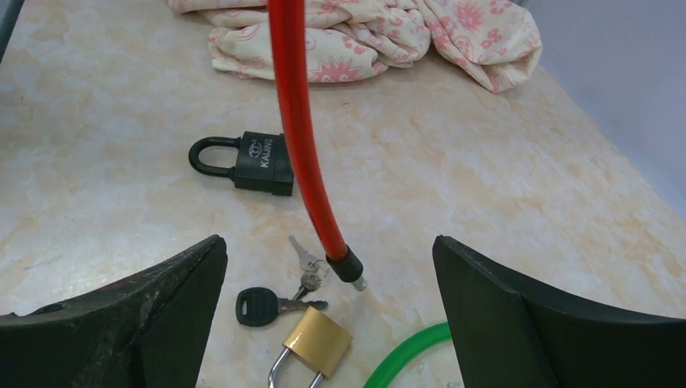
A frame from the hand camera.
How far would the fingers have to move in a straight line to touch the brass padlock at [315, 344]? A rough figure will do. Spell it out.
one hundred seven millimetres
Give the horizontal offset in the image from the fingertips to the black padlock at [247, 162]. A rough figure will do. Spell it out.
left seventy-three millimetres
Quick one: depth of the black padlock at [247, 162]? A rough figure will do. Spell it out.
two hundred eighty-three millimetres
